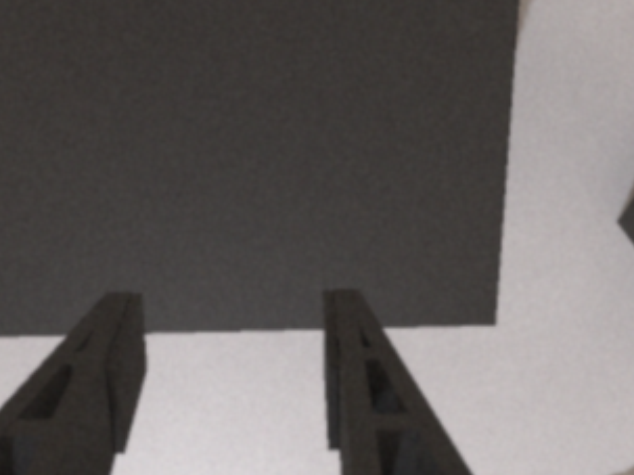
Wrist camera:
Which is closer: the surface at 321,425, the surface at 289,128?
A) the surface at 289,128
B) the surface at 321,425
A) the surface at 289,128
ok so the surface at 258,201 and the surface at 160,348, which one is further away from the camera in this shot
A) the surface at 160,348
B) the surface at 258,201
A) the surface at 160,348
The surface at 47,70 or the surface at 612,308: which one is nearer the camera?
A) the surface at 612,308
B) the surface at 47,70
B) the surface at 47,70
Find the distance between the surface at 72,19 and the camera.
A) 356 mm
B) 192 mm
B) 192 mm
distance the surface at 72,19 and the surface at 160,348
A) 86 mm
B) 129 mm
B) 129 mm
Find the distance between the surface at 612,308 and the surface at 289,128.
A) 274 mm
B) 70 mm
C) 138 mm
D) 542 mm
C) 138 mm
In the actual world, the surface at 258,201 is how far from the surface at 47,70?
A) 29 mm
B) 55 mm
C) 15 mm
B) 55 mm
